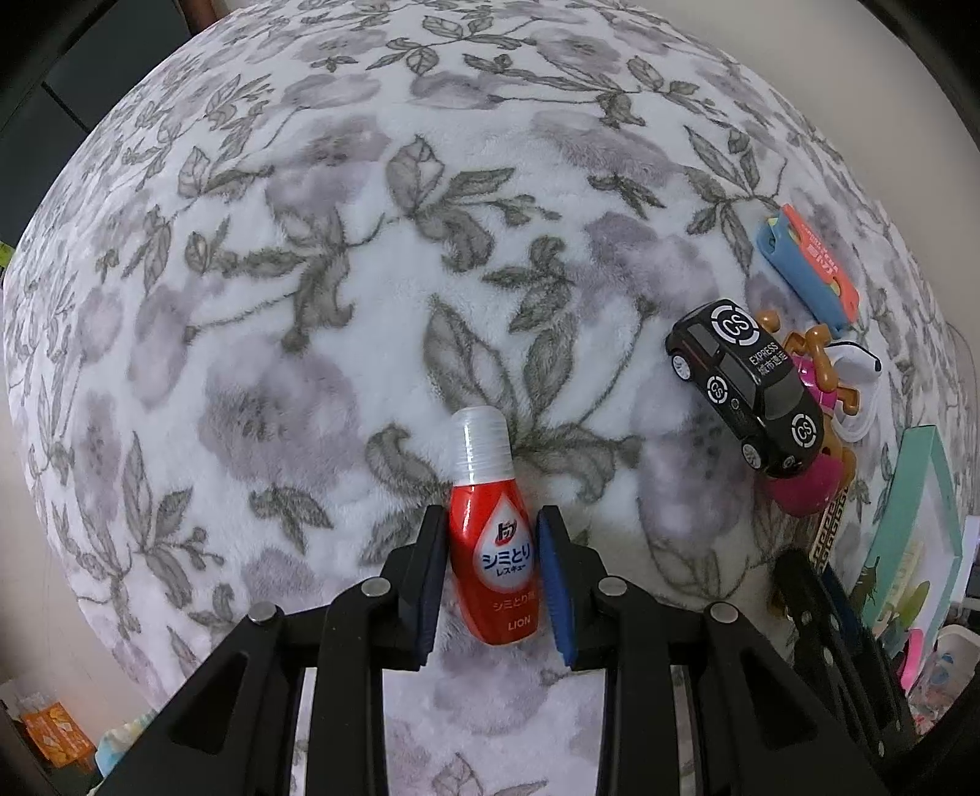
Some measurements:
If some code reports x(the black toy car) < x(the small red bottle at [491, 545]) for this photo, which way across the image, right or left, does its x-axis run?
=> left
If a horizontal line swept down the image from its top edge, which would it touch first, the black toy car or the small red bottle at [491, 545]?
=> the black toy car
If the black toy car were pushed sideways until it fit snugly against the small red bottle at [491, 545], which way would it travel in the photo, left or right?
=> left
In a top-to-bottom list of what's in the photo, would the small red bottle at [491, 545] be placed after the black toy car?
=> yes
